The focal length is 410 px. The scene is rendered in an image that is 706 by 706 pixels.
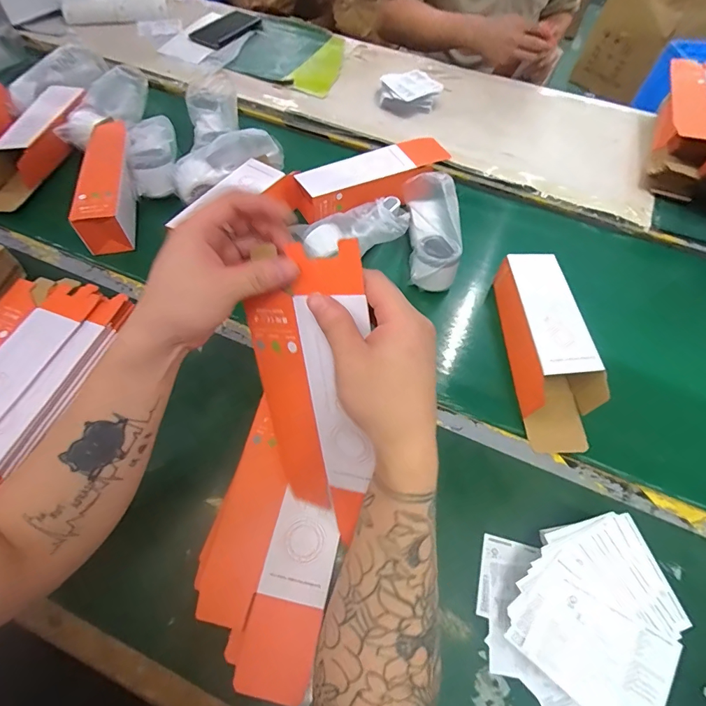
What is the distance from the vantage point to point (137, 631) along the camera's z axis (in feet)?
1.199

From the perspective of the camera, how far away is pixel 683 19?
1.756 meters

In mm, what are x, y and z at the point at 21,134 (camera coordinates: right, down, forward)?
(-452, -297, 564)

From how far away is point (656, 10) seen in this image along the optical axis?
1.761 meters

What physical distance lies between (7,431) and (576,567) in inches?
21.02

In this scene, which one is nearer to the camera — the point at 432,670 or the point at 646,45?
the point at 432,670

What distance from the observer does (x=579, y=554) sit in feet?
1.167

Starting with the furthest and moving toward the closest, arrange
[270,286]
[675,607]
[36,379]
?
[36,379] > [675,607] > [270,286]

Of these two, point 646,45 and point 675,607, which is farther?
point 646,45

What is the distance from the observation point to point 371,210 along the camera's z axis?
22.77 inches

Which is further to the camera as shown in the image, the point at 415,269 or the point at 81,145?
the point at 81,145

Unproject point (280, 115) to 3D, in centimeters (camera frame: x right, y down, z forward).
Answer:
(-12.6, -41.4, 72.2)

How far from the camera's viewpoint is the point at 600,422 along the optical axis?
1.913ft

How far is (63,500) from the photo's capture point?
31.3cm

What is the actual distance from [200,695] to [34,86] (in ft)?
2.769

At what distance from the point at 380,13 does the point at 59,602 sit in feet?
3.669

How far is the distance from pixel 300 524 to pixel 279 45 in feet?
3.076

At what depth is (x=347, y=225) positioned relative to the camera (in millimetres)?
546

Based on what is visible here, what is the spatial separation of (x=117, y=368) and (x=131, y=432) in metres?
0.055

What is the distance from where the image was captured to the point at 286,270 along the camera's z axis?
29.5 cm

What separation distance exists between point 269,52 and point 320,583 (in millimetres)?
965

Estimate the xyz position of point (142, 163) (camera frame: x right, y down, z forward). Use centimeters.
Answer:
(-29.4, -26.5, 58.0)

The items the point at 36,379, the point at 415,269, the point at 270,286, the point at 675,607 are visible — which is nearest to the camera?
the point at 270,286
